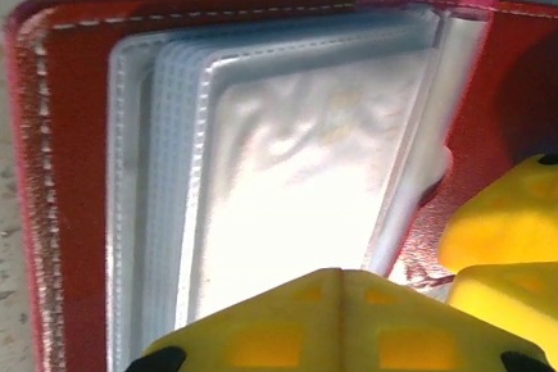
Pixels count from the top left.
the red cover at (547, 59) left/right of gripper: Right
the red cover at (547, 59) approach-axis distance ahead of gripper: 0.075 m
